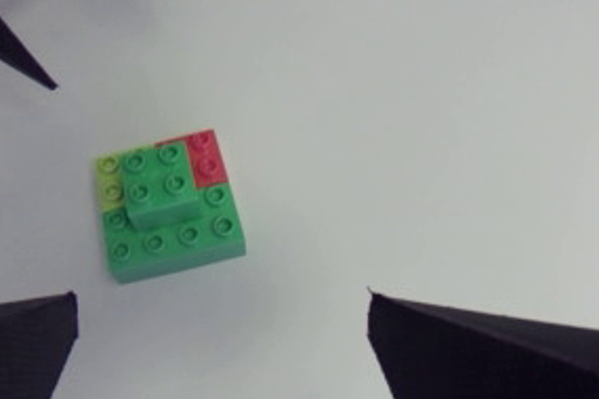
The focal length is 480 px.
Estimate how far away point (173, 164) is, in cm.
21.1
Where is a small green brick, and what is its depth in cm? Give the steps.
Location: (160, 198)
Edge pixels: (148, 148), (167, 224)
Size in the image = √((167 − 148)² + (224 − 148)²) = 78 px
Physical size ≈ 3.5 cm
Depth = focal length × physical size ÷ size in the image = 480 × 3.5 ÷ 78 = 21.5 cm
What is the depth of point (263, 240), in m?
0.231
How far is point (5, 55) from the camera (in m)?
0.176
